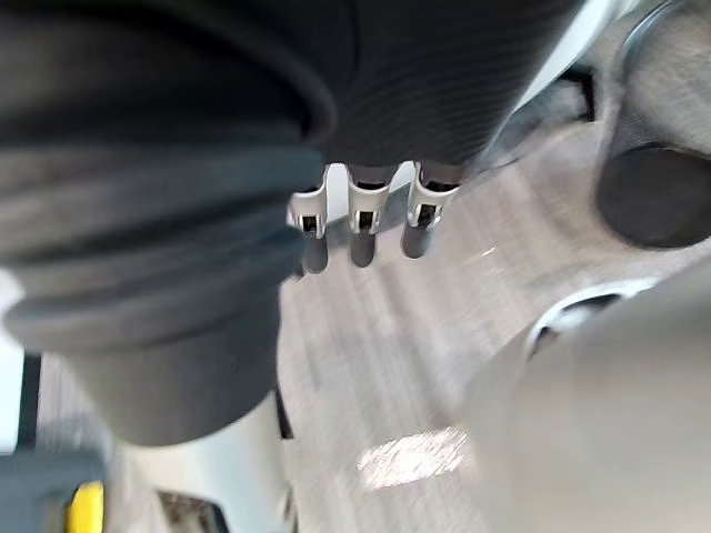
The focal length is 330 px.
(1) I'm trying to figure out if the spot at x=254, y=372 or the spot at x=108, y=452 is closer to the camera. Which?
Solution: the spot at x=254, y=372
(2) What's the camera depth reading for the spot at x=570, y=358? Spell it out.
Solution: one hundred seventy-four millimetres
(3) Distance from camera to the spot at x=479, y=290: does it exceed 1000 millimetres?
Solution: no
(4) Tell me the distance between the spot at x=254, y=372 and the spot at x=568, y=114. Spell it out.
Solution: seven hundred two millimetres
(5) Distance of the spot at x=578, y=197 from camera < 240 millimetres?
Solution: no
(6) Range to the spot at x=568, y=114? Spell it out.
Solution: five hundred sixty-six millimetres
